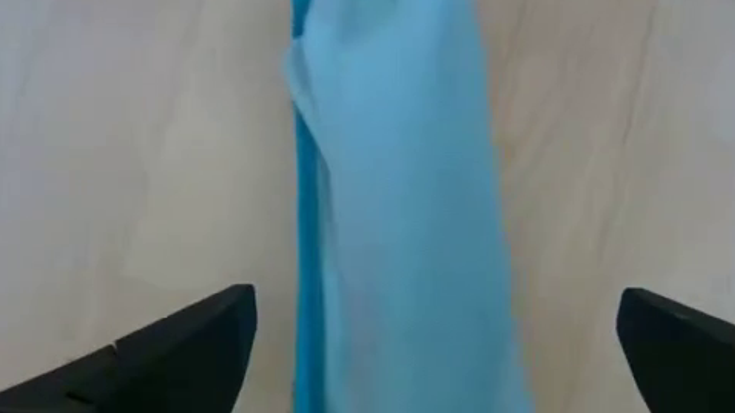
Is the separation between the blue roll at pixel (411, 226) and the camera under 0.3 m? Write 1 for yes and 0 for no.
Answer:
1
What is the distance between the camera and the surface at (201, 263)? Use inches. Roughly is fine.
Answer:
The surface at (201, 263) sits about 6 in away.
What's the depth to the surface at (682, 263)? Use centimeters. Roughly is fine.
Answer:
The camera is 15 cm from the surface at (682, 263).
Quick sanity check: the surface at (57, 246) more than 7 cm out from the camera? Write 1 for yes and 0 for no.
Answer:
1
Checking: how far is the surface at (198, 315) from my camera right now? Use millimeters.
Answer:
The depth is 88 mm.
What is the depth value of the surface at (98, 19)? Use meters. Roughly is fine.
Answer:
0.17 m.
